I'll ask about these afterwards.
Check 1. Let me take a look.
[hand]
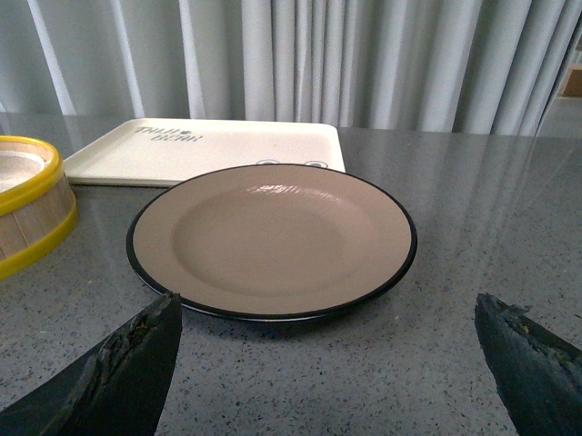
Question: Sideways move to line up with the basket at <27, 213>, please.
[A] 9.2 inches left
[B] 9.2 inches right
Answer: [A] 9.2 inches left

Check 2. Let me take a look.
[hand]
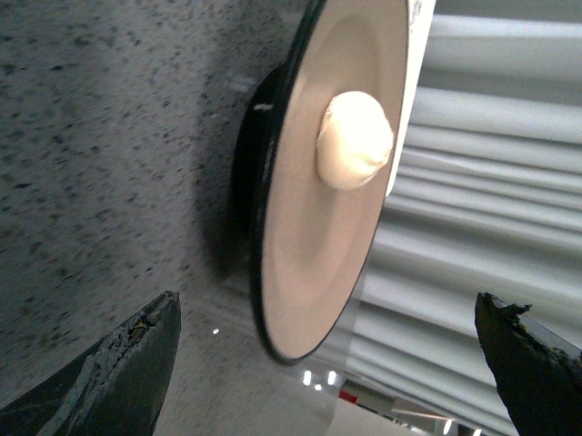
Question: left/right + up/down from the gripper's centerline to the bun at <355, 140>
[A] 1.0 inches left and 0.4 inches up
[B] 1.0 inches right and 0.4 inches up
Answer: [B] 1.0 inches right and 0.4 inches up

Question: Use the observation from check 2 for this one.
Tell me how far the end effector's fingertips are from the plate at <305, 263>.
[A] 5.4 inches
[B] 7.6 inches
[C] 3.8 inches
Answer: [A] 5.4 inches

